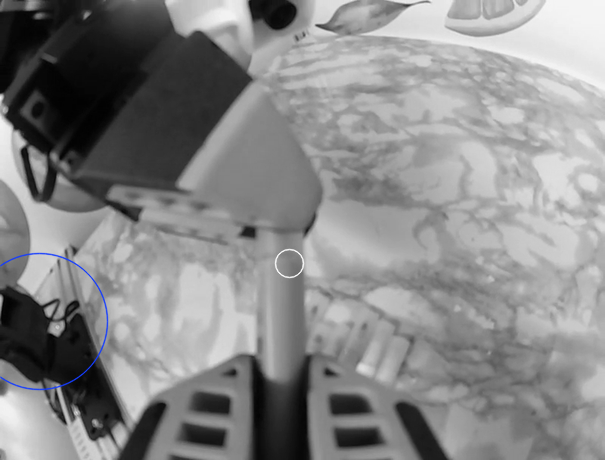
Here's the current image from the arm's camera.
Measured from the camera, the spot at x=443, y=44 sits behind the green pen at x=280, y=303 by 33.8 centimeters.
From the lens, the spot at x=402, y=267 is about 24.8 centimeters away.
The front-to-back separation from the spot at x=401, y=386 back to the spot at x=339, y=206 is 12.3 centimeters.
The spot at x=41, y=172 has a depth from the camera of 45.1 centimeters.
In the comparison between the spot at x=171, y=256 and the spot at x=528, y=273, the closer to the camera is the spot at x=528, y=273.
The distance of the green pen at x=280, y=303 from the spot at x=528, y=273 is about 22.5 centimeters.
